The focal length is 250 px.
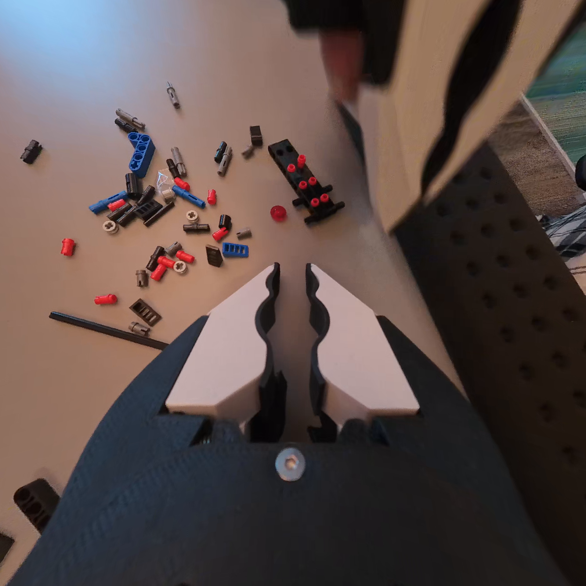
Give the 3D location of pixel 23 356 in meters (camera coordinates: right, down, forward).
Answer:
(-0.145, 0.034, 0.132)

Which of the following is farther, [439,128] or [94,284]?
[94,284]

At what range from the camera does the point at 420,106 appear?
0.07 meters

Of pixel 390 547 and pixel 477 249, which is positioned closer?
pixel 390 547

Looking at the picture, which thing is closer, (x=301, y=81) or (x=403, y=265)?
(x=403, y=265)

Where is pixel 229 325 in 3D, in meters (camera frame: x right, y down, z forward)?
(-0.023, 0.012, 0.090)

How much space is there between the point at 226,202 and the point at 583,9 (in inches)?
6.57

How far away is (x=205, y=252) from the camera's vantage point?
16.1 centimetres

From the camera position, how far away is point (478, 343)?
14.6 centimetres

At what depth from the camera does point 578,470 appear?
0.13m

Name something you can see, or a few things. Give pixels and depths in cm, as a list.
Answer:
- long black axle [104,330]: 13.7 cm
- dark perforated panel [507,317]: 14.8 cm
- partly built black assembly [304,180]: 17.8 cm

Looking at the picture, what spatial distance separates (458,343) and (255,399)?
13.9cm

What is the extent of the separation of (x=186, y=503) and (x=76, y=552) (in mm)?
16

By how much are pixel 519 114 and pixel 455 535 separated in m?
2.06

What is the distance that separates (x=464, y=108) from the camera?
83 mm

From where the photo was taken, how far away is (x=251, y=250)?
0.542 feet

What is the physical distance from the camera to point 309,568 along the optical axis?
0.04 m

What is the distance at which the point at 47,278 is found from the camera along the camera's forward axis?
0.477 ft
